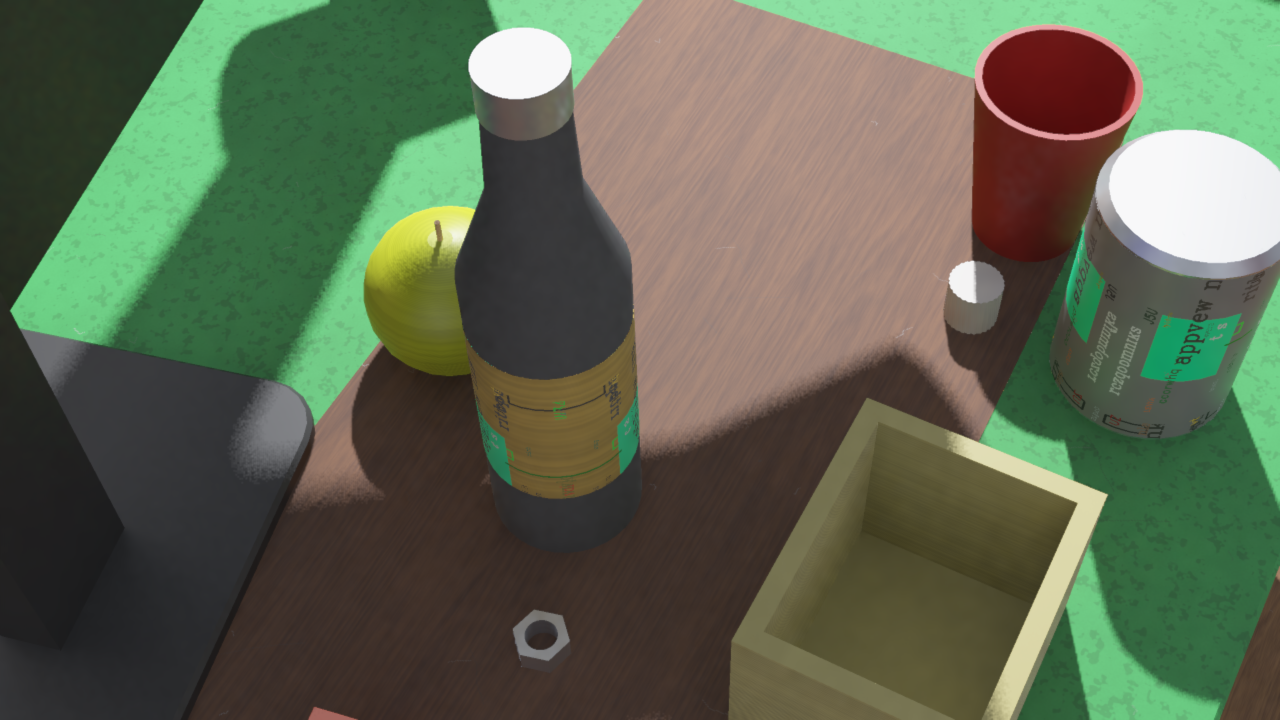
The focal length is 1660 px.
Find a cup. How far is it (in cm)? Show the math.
Position in the image: (1038, 168)
Opposite edges: (982, 242), (1083, 30)
Size in the image = √((1083 − 982)² + (242 − 30)²) = 235 px
Actual size ≈ 10.1 cm
Distance from the camera = focal length × actual size / size in the image = 1660 × 10.1 / 235 = 71.3 cm
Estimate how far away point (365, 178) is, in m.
0.776
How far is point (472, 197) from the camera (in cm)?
76.7
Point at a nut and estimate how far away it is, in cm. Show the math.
Position in the image: (538, 626)
Opposite edges: (533, 610), (550, 672)
Size in the image = √((550 − 533)² + (672 − 610)²) = 64 px
Actual size ≈ 2.4 cm
Distance from the camera = focal length × actual size / size in the image = 1660 × 2.4 / 64 = 62.2 cm
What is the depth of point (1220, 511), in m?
0.656
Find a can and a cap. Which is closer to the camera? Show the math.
Can: at (1168, 283), depth ≈ 59.8 cm
Cap: at (973, 297), depth ≈ 69.6 cm
Comparison: 59.8 < 69.6
Closer to the camera: can
